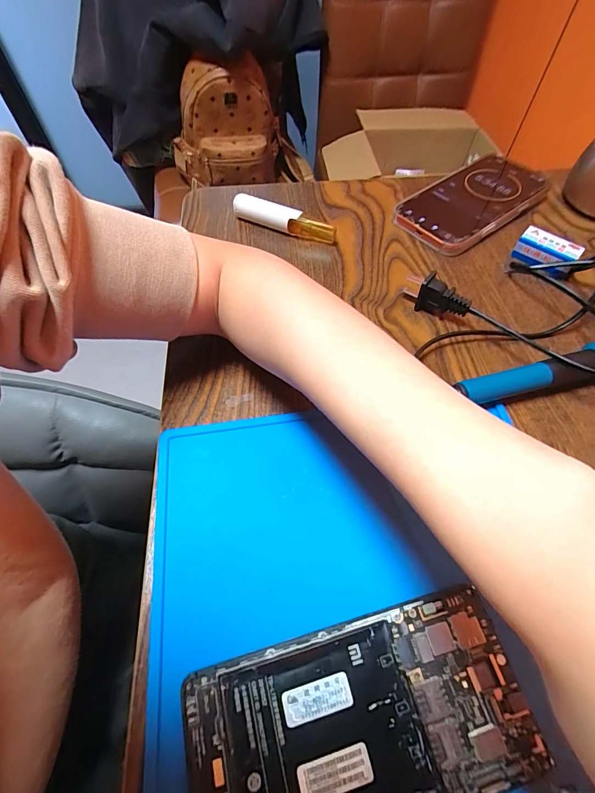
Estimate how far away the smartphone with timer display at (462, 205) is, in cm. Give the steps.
Edges: (416, 237), (524, 167)
Actual size ≈ 12.8 cm
Size in pixels = sqrt((524 - 416)^2 + (237 - 167)^2) = 129 px
Focal length ≈ 370 px
Depth = focal length * actual size / size in pixels = 370 * 12.8 / 129 = 36.7 cm
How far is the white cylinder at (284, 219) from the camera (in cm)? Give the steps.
Edges: (233, 204), (336, 236)
Actual size ≈ 10.3 cm
Size in pixels = sqrt((336 - 233)^2 + (236 - 204)^2) = 108 px
Depth = focal length * actual size / size in pixels = 370 * 10.3 / 108 = 35.3 cm
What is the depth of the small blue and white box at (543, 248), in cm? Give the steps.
Edges: (521, 235), (579, 259)
Actual size ≈ 5.5 cm
Size in pixels = sqrt((579 - 521)^2 + (259 - 235)^2) = 63 px
Depth = focal length * actual size / size in pixels = 370 * 5.5 / 63 = 32.3 cm
